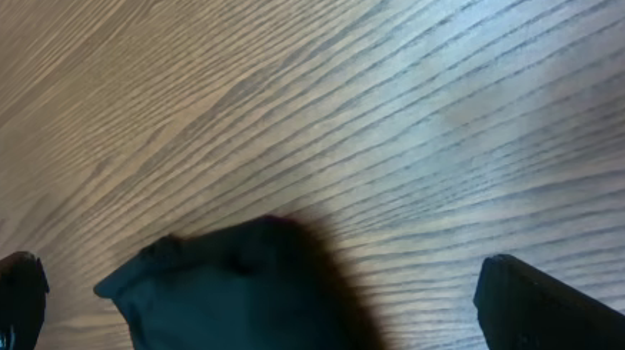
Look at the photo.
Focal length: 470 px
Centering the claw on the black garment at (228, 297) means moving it 0.021 m left and 0.153 m down.
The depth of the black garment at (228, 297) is 0.285 m.
